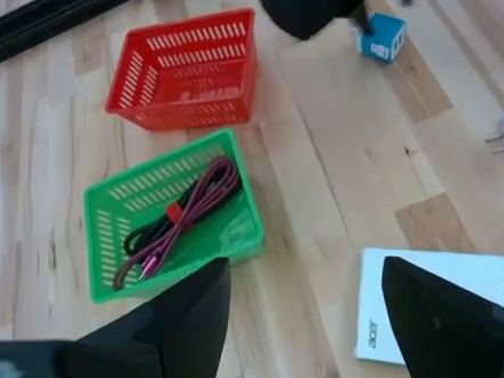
Operator: Relative move from jaws to the red basket at pixel (x=142, y=71), in inches? Leave out the unit. Use signs: + is left and down and forward.
Robot: 6.6, -2.4, 14.3
Operator: How far is the green basket at pixel (x=111, y=206) displaced sideways from the gripper fingers, in inches? Leave out the unit. Count left as positive.
Robot: 6.7
Operator: how much further forward from the jaw tips to the green basket at pixel (x=111, y=206)
In inches, please. Leave out the unit.
Robot: 9.5
